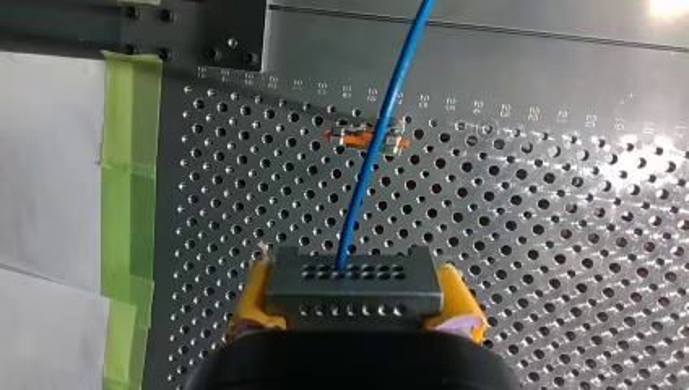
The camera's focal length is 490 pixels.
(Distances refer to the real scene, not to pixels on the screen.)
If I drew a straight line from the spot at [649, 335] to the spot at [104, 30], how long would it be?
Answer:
~49.8 cm
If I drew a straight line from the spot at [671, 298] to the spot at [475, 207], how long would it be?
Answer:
~16.0 cm
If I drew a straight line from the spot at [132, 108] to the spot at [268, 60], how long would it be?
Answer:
~12.5 cm
